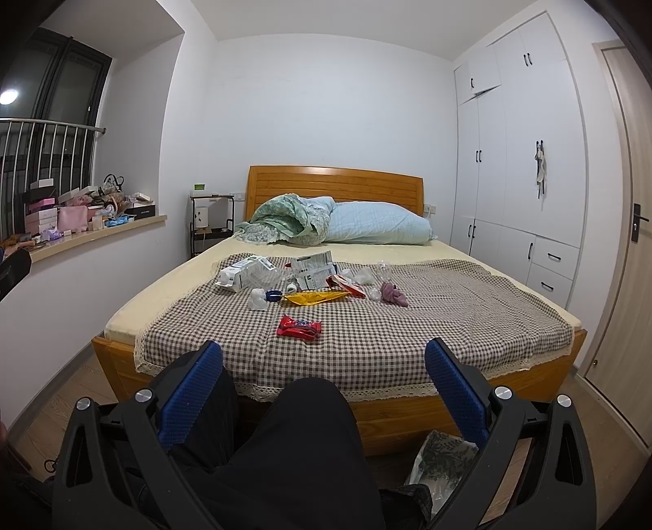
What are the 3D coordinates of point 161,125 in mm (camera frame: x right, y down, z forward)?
(-1231, -1098, 1365)

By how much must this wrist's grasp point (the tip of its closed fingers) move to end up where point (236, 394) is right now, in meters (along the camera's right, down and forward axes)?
(-0.166, 0.197, 0.280)

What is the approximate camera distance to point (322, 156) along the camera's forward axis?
87.91 inches

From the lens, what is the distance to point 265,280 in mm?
797

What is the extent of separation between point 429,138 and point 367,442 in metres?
2.70

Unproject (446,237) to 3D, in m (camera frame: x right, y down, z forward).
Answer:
(1.353, -0.362, 2.529)

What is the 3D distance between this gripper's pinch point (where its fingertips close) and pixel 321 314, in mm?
531

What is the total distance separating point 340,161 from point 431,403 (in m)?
2.23

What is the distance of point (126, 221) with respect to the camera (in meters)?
1.17

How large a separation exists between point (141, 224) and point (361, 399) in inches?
65.09

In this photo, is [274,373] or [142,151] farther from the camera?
[142,151]

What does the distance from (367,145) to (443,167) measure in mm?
870

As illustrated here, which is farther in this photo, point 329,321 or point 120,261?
point 120,261

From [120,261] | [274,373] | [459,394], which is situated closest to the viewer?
[459,394]

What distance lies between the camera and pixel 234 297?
722 mm

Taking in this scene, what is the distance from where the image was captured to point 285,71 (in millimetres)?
1940

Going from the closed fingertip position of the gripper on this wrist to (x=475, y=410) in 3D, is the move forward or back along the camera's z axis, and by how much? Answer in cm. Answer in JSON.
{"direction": "back", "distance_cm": 5.9}

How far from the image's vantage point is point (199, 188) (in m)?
1.92

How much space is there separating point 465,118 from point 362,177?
1384 millimetres

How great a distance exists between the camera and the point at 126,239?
1.20 m

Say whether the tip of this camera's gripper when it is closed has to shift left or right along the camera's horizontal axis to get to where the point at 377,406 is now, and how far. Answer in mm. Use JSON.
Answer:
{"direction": "right", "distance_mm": 121}

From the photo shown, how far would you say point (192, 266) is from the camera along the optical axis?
979 millimetres

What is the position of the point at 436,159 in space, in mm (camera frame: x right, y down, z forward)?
(1198, -1187, 2292)

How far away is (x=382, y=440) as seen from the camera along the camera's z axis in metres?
0.56

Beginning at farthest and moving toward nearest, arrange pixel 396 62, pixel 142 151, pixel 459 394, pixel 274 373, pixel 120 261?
1. pixel 396 62
2. pixel 142 151
3. pixel 120 261
4. pixel 274 373
5. pixel 459 394

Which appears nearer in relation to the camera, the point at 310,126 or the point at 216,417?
the point at 216,417

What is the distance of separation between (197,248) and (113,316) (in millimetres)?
1679
